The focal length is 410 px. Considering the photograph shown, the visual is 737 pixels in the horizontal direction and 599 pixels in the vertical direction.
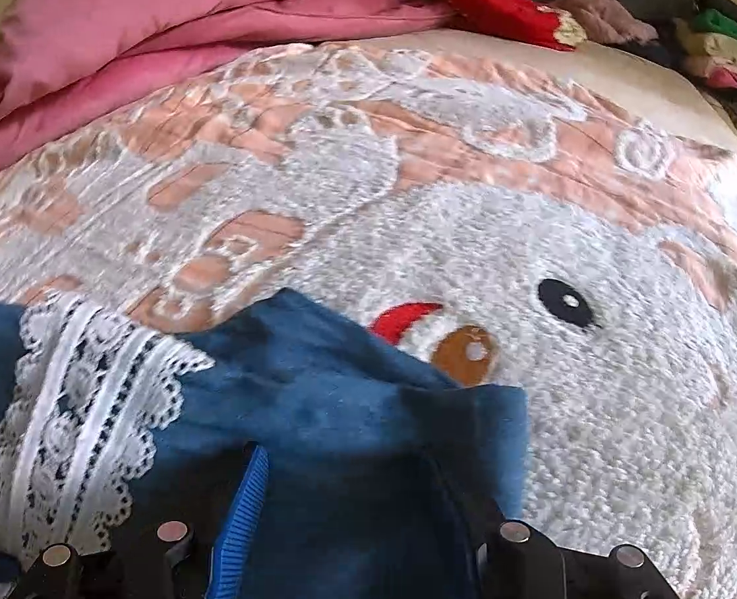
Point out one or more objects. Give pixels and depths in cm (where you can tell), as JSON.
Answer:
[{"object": "red cloth", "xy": [507, 6]}, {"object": "quilt", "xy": [165, 19]}, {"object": "denim", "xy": [322, 421], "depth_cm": 11.5}]

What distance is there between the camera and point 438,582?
8.8 centimetres

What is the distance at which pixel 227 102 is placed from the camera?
1.129ft

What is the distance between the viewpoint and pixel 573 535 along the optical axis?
9.9 centimetres

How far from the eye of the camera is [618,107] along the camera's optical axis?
397mm

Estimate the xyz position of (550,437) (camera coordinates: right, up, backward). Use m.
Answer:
(0.064, -0.046, -0.124)

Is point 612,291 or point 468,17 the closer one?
point 612,291

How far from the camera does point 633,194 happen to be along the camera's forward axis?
0.815ft

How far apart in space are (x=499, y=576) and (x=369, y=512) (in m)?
0.05

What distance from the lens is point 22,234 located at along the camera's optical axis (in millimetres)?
240

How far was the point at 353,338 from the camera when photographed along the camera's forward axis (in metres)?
0.14

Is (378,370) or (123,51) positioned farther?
(123,51)

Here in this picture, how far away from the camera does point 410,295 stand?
17.4cm

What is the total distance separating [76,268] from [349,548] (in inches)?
8.55

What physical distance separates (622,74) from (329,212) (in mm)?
883

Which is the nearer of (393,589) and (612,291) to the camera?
(393,589)

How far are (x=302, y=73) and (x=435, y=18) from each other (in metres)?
0.57

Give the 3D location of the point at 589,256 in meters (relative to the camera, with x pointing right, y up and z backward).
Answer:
(0.120, 0.026, -0.197)
